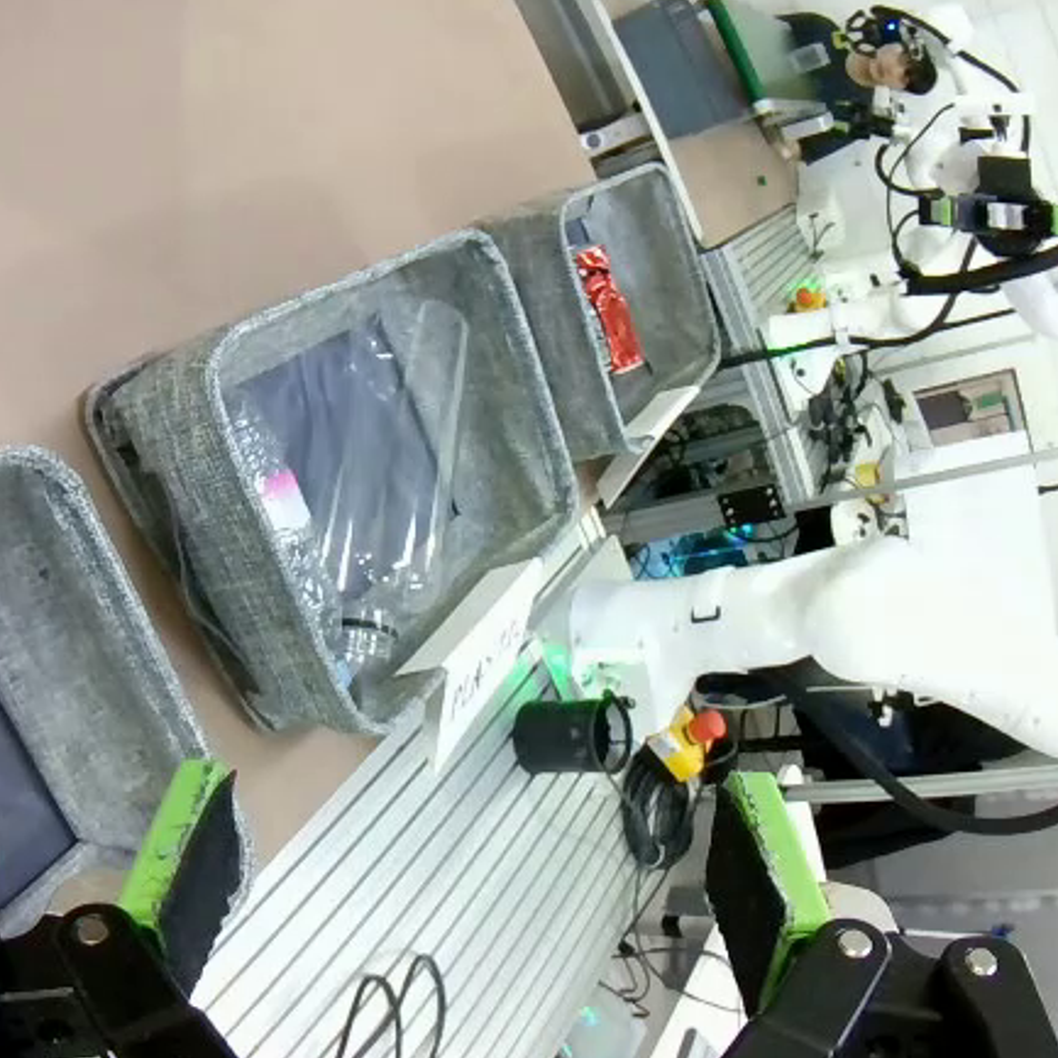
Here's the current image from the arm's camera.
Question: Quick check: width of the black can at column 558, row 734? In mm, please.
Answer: I'd say 72 mm.

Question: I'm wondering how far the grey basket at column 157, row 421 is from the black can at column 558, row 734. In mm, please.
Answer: About 613 mm, straight-line.

